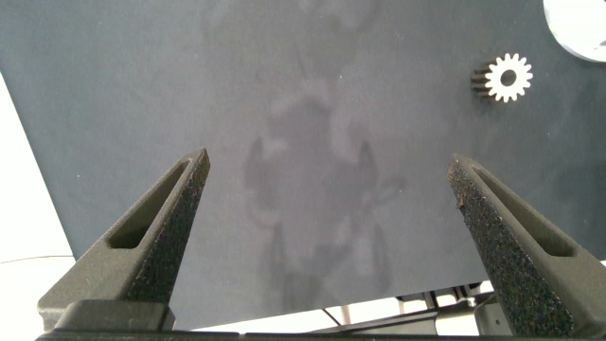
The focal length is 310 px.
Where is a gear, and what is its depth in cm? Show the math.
Position in the image: (499, 80)
Endpoints: (492, 61), (515, 100)
Apparent size = √((515 - 492)² + (100 - 61)²) = 45 px
True size ≈ 4.1 cm
Depth = focal length · true size / apparent size = 310 · 4.1 / 45 = 28.2 cm
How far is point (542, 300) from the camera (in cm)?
7.2
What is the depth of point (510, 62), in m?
0.272
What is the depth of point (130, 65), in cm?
29.5
